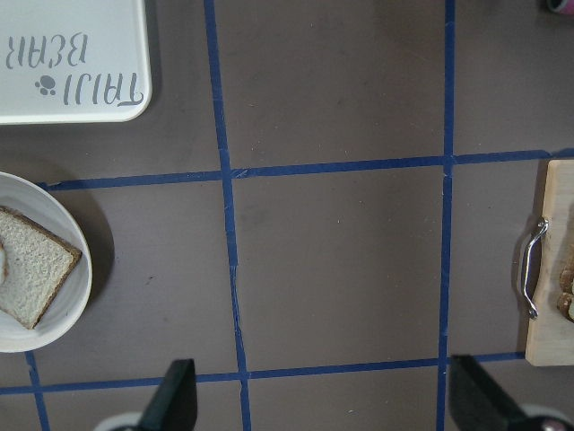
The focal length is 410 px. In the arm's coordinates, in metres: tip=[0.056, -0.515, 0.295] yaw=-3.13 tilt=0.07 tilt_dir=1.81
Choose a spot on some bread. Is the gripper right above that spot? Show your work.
Bread: at (40, 259)
Going straight down, the gripper lands at: (296, 225)
Offset right in the picture ≈ -0.270 m
Offset up in the picture ≈ -0.027 m
Picture right, in the arm's axes = (cos(yaw), sin(yaw)) = (cos(-3.13), sin(-3.13)) = (-1.000, -0.012)
Picture up, in the arm's axes = (-sin(yaw), cos(yaw)) = (0.012, -1.000)
Move = offset right × picture right + offset up × picture up = -0.270 × (-1.000, -0.012) + (-0.027) × (0.012, -1.000) = (0.270, 0.030) m
Target = tip + move = (0.056, -0.515) + (0.270, 0.030) = (0.326, -0.485) m
Distance to move = √(0.270² + 0.030²) = 0.272 m
Lined up (within 0.02 m)? 0.272 ≥ 0.02, so no
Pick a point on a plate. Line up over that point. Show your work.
Plate: at (21, 195)
Going straight down, the gripper lands at: (296, 225)
Offset right in the picture ≈ -0.287 m
Offset up in the picture ≈ 0.041 m
Picture right, in the arm's axes = (cos(yaw), sin(yaw)) = (cos(-3.13), sin(-3.13)) = (-1.000, -0.012)
Picture up, in the arm's axes = (-sin(yaw), cos(yaw)) = (0.012, -1.000)
Move = offset right × picture right + offset up × picture up = -0.287 × (-1.000, -0.012) + 0.041 × (0.012, -1.000) = (0.287, -0.038) m
Target = tip + move = (0.056, -0.515) + (0.287, -0.038) = (0.343, -0.553) m
Distance to move = √(0.287² + (-0.038)²) = 0.290 m
Lined up already (within 0.02 m)? 0.290 ≥ 0.02, so no
